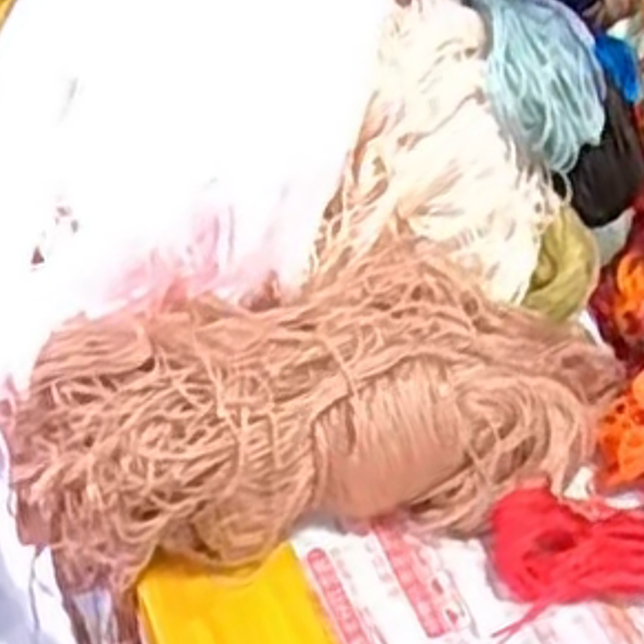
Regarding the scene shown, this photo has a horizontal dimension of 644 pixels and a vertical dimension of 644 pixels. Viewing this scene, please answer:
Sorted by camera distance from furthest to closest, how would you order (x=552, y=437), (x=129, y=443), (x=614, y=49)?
1. (x=614, y=49)
2. (x=552, y=437)
3. (x=129, y=443)

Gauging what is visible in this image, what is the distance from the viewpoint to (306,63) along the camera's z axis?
550 mm

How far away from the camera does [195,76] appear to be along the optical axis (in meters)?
0.544

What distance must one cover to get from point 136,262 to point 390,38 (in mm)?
146

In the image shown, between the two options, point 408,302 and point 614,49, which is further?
point 614,49

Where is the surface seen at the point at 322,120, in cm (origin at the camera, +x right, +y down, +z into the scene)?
(0.0, -8.5, 54.7)

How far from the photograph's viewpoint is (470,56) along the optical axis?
21.76 inches

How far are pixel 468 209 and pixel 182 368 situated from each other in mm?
139

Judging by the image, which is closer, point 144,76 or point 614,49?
point 144,76

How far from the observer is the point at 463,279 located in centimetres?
54.5

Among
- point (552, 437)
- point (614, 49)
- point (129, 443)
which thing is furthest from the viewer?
point (614, 49)

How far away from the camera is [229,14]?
547 mm

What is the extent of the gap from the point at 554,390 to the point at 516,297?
0.136ft

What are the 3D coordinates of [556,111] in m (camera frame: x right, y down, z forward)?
(0.098, -0.088, 0.550)

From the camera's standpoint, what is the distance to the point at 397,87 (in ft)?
1.802

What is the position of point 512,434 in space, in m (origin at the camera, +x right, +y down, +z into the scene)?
(0.074, 0.044, 0.530)

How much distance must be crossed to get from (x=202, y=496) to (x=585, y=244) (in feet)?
0.686

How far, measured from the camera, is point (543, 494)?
1.744 feet

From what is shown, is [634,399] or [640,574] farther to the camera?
[634,399]

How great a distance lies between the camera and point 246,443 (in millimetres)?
484

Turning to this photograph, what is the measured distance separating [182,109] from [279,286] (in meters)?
0.086

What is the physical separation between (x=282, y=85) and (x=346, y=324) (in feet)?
0.347

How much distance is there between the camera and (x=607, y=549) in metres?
0.523
